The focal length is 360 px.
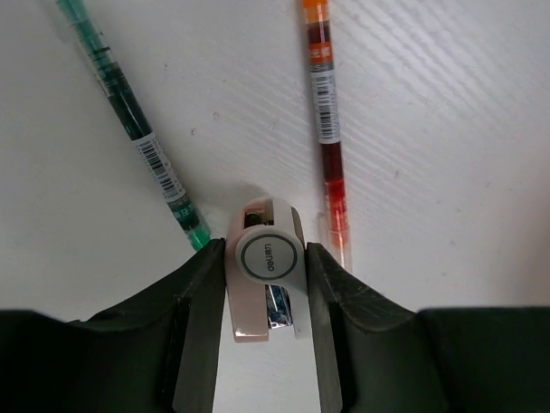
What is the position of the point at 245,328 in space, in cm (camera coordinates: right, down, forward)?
(-1.2, 5.2, 14.9)

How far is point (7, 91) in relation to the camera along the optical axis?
13.6 centimetres

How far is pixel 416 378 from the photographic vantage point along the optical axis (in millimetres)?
36

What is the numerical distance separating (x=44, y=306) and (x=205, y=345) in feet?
0.41

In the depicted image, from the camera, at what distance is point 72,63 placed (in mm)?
135

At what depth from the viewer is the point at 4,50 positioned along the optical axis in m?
0.13

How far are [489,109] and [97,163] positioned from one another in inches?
7.01

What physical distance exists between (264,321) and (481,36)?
15.1 cm

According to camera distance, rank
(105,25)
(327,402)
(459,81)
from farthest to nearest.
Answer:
(459,81)
(105,25)
(327,402)

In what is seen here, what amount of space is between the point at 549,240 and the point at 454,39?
13.4 cm

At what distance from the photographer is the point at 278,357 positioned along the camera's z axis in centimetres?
21.4

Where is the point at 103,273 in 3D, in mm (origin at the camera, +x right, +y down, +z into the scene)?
(-85, 33, 175)

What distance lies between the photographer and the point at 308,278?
0.14 meters

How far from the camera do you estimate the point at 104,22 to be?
0.427 feet

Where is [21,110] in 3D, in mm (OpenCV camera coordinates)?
(-99, -37, 139)

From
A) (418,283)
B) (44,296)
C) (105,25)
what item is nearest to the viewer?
(105,25)

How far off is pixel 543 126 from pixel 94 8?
20.2cm

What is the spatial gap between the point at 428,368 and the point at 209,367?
87 millimetres

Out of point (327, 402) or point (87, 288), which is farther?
point (87, 288)

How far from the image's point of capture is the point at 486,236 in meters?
0.19

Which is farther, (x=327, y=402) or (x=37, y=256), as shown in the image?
(x=37, y=256)

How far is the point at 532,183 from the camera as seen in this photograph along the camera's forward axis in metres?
0.18

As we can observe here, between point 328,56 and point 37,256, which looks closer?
point 328,56
